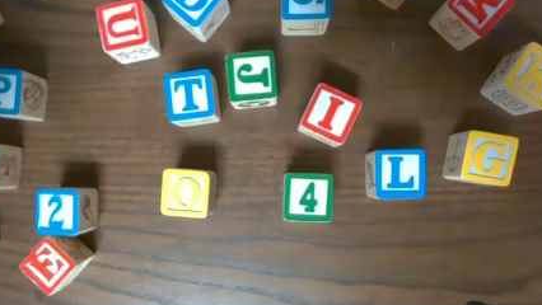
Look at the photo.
Which side of the cube at pixel (480,155), left or right from the camera's view, can a gripper come in from sideways with no risk of bumping the yellow block at pixel (186,198)?
(A) right
(B) left
Answer: A
If I add a logo on one half, which half makes it overlap the cube at pixel (480,155), right or left?
(A) left
(B) right
Answer: B
Taking min over x of the image's centre point and the yellow block at pixel (186,198), which would be picked, the object or the centre?
(A) the centre
(B) the object
Answer: B
